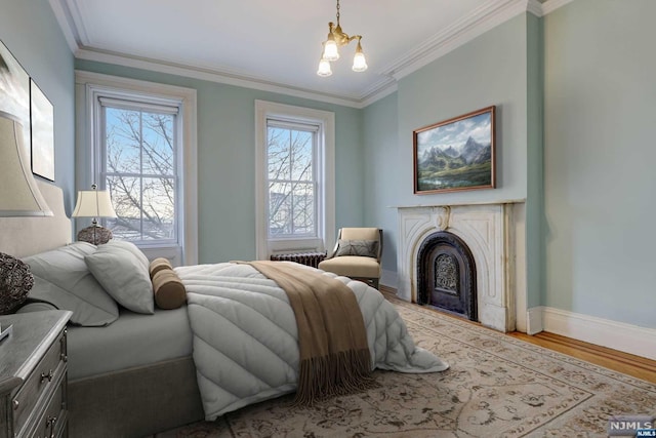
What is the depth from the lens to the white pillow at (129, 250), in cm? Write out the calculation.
Edges: (99, 246), (149, 269)
True size across the view ≈ 38.1 cm
Apparent size = √((149 - 99)² + (269 - 246)²) = 55 px
Focal length ≈ 330 px
Distance = focal length · true size / apparent size = 330 · 38.1 / 55 = 228.6 cm
